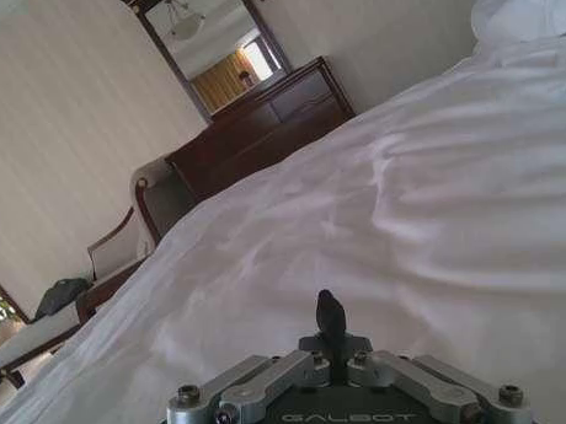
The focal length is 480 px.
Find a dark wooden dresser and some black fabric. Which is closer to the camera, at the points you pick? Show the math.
Dark wooden dresser: pixel (284, 117), depth ≈ 290.7 cm
Black fabric: pixel (63, 293), depth ≈ 343.8 cm
Compare the depths: 290.7 < 343.8
Answer: dark wooden dresser
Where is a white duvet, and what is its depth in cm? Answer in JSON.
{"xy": [503, 224], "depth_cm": 34.1}
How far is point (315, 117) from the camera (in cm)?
288.9
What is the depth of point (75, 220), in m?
3.758
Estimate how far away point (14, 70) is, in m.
3.419
